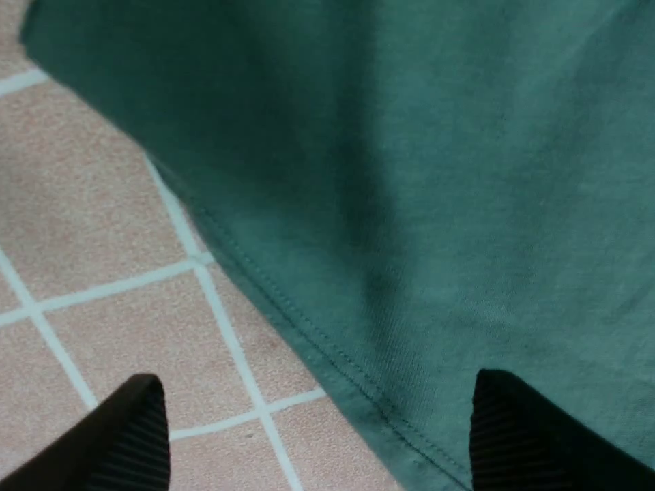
Seen from the camera, the spot at pixel (18, 423) lies at a depth of 16 cm.
The hem at pixel (322, 348) is farther from the camera than the spot at pixel (505, 49) by 2 cm.
Measured point to point, the spot at pixel (18, 423) and the hem at pixel (322, 348) are 8 cm apart.
Between the spot at pixel (295, 45) and the spot at pixel (315, 411), the one closer to the camera is the spot at pixel (295, 45).
Seen from the camera, the spot at pixel (348, 235) lies at a depth of 14 cm.
The spot at pixel (551, 219) is at a depth of 14 cm.
The z-distance from the camera to the spot at pixel (626, 163) is 14 cm.
